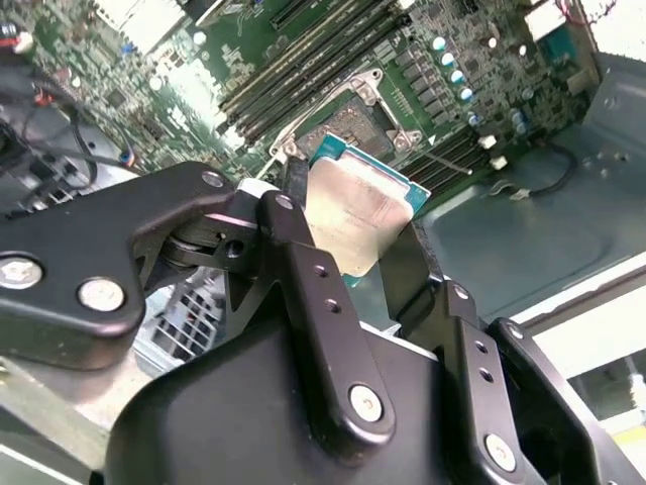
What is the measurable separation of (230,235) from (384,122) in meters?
0.23

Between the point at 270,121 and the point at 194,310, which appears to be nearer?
the point at 270,121

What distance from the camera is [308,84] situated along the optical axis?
11.23 inches

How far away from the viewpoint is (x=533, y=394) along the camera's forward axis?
0.321 feet

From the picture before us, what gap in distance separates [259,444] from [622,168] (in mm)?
262

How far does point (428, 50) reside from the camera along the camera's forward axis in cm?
27.4

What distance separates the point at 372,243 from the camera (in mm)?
154

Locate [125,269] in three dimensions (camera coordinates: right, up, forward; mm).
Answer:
(-33, -5, 67)

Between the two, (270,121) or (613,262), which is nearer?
(613,262)

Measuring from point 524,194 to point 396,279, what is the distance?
18.8 centimetres

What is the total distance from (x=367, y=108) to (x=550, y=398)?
0.24 metres

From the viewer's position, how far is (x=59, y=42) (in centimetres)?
27.3

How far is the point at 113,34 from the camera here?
0.888 ft

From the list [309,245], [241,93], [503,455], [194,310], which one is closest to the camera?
[503,455]

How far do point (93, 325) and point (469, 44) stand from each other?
294 millimetres

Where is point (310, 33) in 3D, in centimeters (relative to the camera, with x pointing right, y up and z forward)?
(-0.7, 13.9, 26.8)

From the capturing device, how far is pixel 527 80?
0.935 ft

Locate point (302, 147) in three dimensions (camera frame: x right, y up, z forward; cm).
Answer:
(-1.4, 7.1, 30.7)

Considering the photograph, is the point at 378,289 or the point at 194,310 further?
the point at 194,310

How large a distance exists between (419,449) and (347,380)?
1.9cm

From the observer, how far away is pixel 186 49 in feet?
0.90

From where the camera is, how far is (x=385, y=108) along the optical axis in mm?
290

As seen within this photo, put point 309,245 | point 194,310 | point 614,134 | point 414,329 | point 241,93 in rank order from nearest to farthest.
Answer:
1. point 309,245
2. point 414,329
3. point 614,134
4. point 241,93
5. point 194,310
